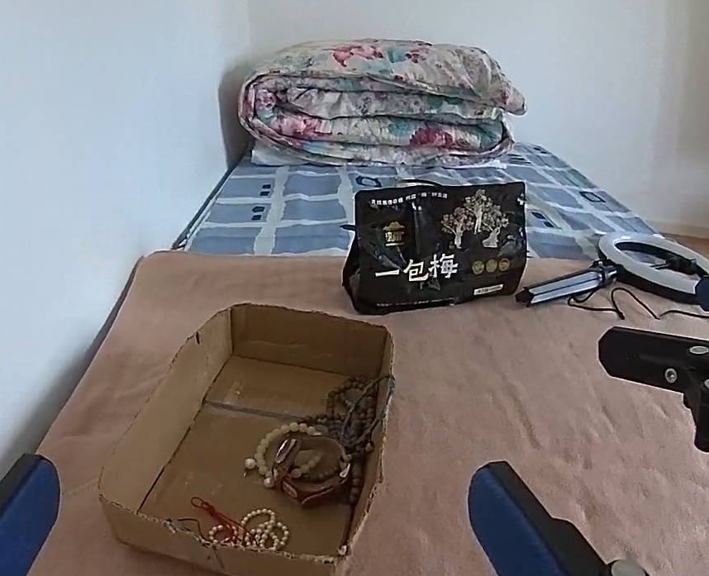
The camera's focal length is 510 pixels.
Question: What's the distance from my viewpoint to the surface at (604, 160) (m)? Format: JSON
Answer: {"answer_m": 1.787}

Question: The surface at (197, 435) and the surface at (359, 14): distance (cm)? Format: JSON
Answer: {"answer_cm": 153.3}

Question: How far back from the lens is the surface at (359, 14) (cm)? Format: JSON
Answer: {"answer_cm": 152.6}

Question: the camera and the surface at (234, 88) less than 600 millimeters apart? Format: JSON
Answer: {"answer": false}

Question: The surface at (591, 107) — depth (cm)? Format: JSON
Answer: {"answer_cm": 169.1}

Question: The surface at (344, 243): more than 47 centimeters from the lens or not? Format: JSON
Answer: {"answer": true}

